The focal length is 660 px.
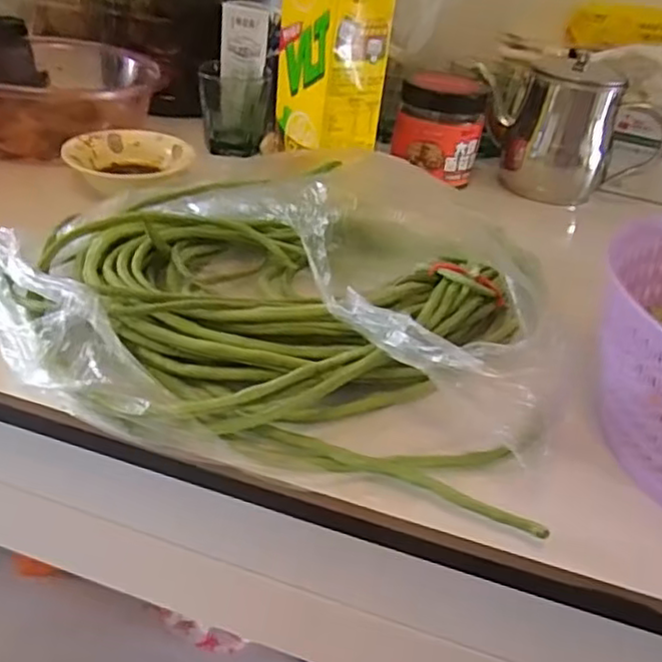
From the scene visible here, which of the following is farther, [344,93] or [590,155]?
[590,155]

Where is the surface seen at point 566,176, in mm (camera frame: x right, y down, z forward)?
(230, -151, 654)

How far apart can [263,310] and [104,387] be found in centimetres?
9.9

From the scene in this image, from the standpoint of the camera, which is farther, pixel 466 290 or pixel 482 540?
pixel 466 290

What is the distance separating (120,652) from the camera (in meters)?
1.413

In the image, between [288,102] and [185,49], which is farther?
[185,49]

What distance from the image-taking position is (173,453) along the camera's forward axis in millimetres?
322

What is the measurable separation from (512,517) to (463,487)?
0.106 feet

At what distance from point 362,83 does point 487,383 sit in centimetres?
34.7

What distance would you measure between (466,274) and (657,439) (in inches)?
6.43

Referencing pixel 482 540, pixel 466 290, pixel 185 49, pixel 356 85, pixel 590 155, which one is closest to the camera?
pixel 482 540

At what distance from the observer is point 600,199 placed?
0.668m

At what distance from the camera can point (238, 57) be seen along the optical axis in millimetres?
686

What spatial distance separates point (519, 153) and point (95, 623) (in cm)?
129.9

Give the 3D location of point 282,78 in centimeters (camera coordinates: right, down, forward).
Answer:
(-4.4, -23.1, 60.6)

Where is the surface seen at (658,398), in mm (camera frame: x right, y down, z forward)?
(153, 32, 313)

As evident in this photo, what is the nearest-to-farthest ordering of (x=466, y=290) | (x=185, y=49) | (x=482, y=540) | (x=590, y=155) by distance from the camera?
(x=482, y=540)
(x=466, y=290)
(x=590, y=155)
(x=185, y=49)

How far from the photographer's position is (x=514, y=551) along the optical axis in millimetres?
310

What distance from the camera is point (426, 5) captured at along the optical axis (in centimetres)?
71.2

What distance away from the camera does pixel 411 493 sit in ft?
1.030

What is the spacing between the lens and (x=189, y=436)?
0.321m

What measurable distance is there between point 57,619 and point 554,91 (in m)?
1.378

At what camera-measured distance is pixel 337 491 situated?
12.57 inches
